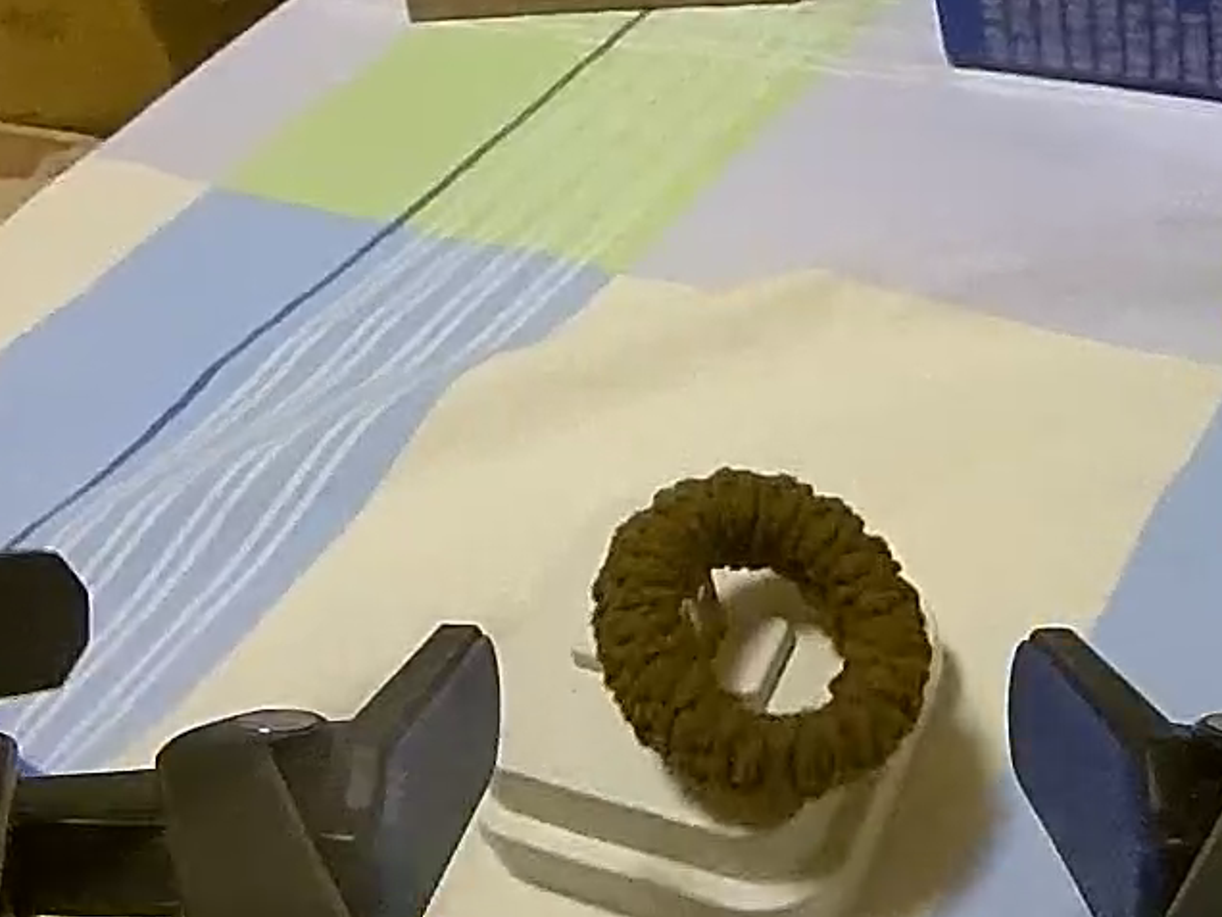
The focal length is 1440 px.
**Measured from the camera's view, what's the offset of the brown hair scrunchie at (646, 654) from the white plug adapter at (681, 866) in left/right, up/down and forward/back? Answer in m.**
0.004 left; 0.033 up; 0.010 back

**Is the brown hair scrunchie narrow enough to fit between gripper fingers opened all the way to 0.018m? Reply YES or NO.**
NO

